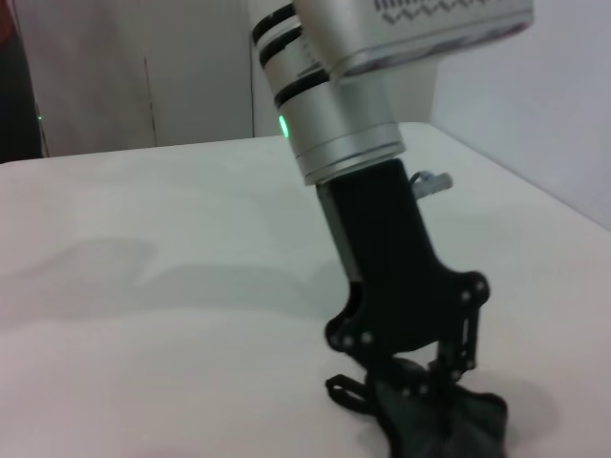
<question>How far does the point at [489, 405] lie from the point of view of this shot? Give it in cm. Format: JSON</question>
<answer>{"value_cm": 31.1}</answer>
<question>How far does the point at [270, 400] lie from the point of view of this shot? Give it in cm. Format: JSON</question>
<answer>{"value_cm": 37.3}</answer>
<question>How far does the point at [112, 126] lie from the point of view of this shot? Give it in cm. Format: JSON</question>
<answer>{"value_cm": 189.9}</answer>
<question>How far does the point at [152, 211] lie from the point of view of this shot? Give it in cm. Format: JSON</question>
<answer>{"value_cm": 58.5}</answer>
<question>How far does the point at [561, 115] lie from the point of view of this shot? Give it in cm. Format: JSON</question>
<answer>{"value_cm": 63.1}</answer>
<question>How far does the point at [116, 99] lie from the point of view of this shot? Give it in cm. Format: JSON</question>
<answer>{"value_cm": 185.6}</answer>
